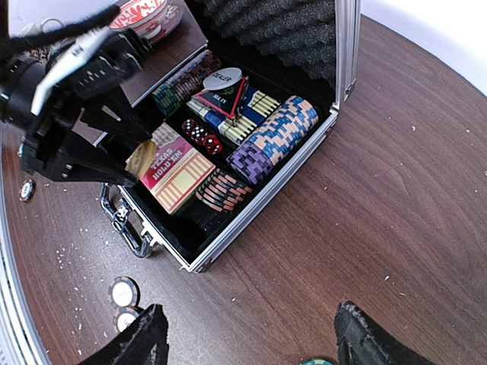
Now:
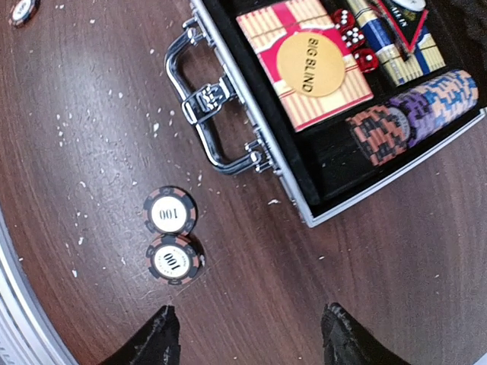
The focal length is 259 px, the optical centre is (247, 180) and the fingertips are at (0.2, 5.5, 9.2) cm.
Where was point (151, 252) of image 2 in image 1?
[115, 321]
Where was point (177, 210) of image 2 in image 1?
[126, 290]
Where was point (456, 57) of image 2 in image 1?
[282, 91]
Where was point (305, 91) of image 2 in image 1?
[167, 186]
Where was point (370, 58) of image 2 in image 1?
[210, 140]
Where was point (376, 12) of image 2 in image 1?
[206, 107]
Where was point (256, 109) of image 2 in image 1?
[139, 211]
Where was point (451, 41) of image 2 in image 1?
[273, 83]
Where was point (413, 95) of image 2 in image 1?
[239, 146]
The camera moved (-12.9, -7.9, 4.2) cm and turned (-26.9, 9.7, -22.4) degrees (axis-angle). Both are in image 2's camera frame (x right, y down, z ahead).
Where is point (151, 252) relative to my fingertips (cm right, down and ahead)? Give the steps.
In image 1: (115, 321)
Lens distortion: too large to triangulate
Depth by eye ~ 17.4 cm
Right of the camera ~ -7.0 cm
Down from the camera ~ 5.2 cm
From the fingertips = (right, down, depth) - fingertips = (-7.0, 5.2, 17.4) - (0.2, 5.5, 9.2) = (-7.2, -0.3, 8.2) cm
Between the fingers? no
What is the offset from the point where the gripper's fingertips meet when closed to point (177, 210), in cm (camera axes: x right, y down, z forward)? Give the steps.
In image 1: (126, 290)
Lens distortion: too large to triangulate
Depth by eye ~ 18.0 cm
Right of the camera = (x - centre x) * depth / focal length = (177 - 247) * 18.0 / 259 = -4.9 cm
Down from the camera = (y - centre y) * depth / focal length = (210 - 180) * 18.0 / 259 = 2.1 cm
From the fingertips = (right, down, depth) - fingertips = (-4.9, 2.1, 18.0) - (0.2, 5.5, 9.2) = (-5.1, -3.4, 8.8) cm
Between the fingers? no
